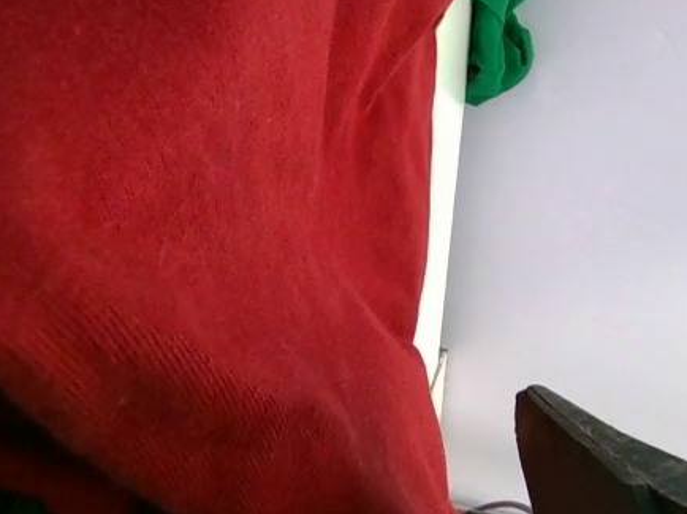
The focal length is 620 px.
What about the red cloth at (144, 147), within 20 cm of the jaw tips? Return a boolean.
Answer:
true
